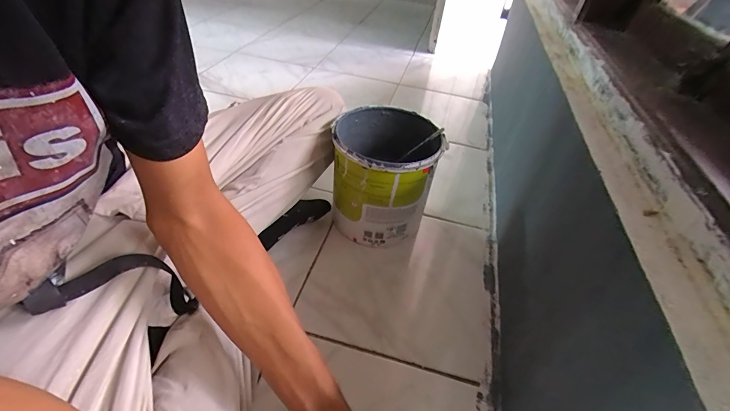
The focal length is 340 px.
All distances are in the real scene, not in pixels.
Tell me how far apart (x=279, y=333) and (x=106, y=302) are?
0.18 meters

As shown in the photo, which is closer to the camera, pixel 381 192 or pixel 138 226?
pixel 138 226

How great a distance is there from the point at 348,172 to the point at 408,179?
0.09 m

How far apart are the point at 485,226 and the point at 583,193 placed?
0.794 feet

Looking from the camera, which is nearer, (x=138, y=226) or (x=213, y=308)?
(x=213, y=308)

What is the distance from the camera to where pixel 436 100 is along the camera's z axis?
1262 millimetres

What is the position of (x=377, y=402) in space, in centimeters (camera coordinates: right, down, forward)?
(1.7, 25.7, 44.9)

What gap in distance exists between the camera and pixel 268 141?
20.94 inches

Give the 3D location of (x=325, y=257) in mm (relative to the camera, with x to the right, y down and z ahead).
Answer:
(-69, 91, 600)

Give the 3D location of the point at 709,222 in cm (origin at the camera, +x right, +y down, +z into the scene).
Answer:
(24.9, 1.3, 24.7)

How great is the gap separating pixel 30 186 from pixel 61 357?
0.557 ft

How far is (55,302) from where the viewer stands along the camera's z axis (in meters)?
0.32

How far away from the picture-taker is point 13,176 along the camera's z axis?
0.24 m

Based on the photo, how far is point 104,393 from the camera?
0.30 m

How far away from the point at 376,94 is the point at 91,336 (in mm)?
1034

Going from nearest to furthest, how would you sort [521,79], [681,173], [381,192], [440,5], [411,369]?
[681,173], [411,369], [381,192], [521,79], [440,5]

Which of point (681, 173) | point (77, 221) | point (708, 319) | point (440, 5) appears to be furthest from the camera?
point (440, 5)

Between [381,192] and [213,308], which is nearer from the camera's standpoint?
[213,308]

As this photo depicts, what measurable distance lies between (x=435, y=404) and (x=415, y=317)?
12.1 cm

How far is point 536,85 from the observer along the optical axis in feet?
2.31

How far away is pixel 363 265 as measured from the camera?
0.59 metres

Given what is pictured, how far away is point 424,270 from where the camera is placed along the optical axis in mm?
590

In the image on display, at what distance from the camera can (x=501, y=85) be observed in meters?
1.01
